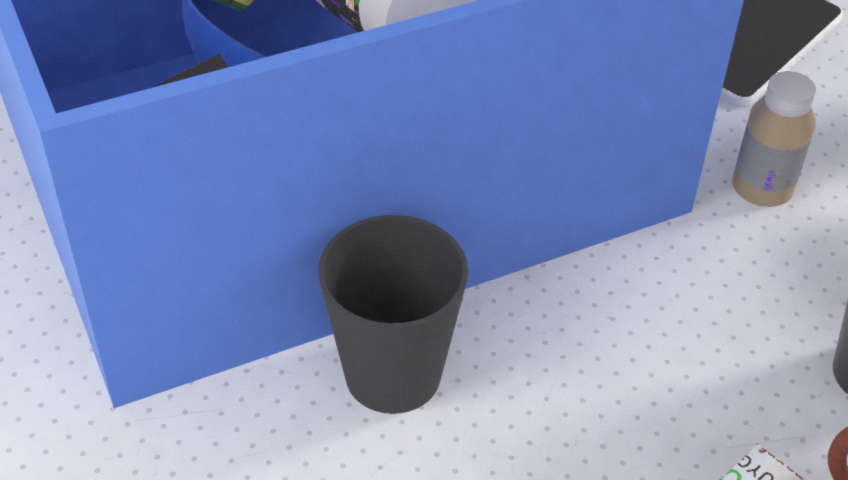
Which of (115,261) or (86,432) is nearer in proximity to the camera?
(115,261)

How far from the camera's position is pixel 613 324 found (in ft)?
2.685

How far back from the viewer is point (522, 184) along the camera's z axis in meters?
0.786

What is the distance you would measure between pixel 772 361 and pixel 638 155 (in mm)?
151

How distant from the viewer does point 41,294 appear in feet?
2.711

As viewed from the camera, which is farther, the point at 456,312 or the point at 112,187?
the point at 456,312

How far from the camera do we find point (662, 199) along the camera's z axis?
861 mm

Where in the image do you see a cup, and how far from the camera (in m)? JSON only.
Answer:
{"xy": [393, 289], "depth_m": 0.779}

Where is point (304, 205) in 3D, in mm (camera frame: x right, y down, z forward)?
(-66, -19, 717)

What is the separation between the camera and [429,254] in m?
0.753

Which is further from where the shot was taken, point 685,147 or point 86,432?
point 685,147

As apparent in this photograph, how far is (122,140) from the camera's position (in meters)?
0.631

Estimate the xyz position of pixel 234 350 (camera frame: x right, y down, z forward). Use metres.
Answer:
(-0.113, 0.066, 0.779)

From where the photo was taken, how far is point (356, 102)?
680 millimetres

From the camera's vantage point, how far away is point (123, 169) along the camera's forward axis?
2.112 ft

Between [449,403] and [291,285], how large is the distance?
0.117 m

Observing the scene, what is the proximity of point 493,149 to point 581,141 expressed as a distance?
6.2 centimetres

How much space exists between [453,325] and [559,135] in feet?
0.435
